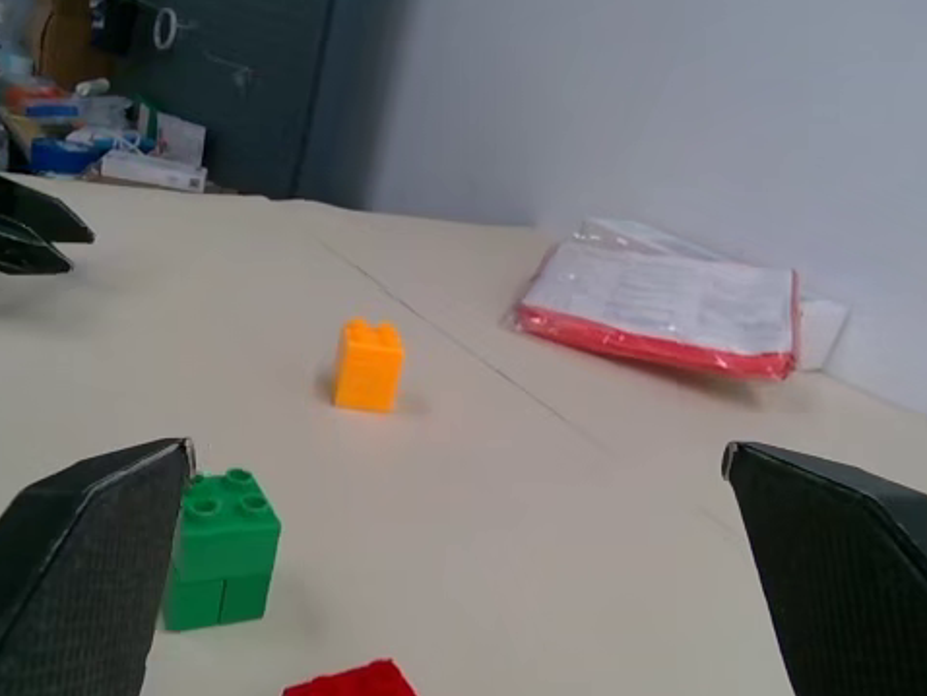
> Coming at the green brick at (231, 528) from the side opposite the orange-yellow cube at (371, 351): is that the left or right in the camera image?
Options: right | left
left
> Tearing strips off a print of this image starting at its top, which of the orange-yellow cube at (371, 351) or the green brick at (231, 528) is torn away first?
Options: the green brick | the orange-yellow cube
the orange-yellow cube
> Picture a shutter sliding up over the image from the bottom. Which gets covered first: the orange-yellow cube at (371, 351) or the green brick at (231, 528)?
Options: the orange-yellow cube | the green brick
the green brick
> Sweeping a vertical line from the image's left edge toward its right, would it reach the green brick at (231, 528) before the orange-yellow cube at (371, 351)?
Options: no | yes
yes
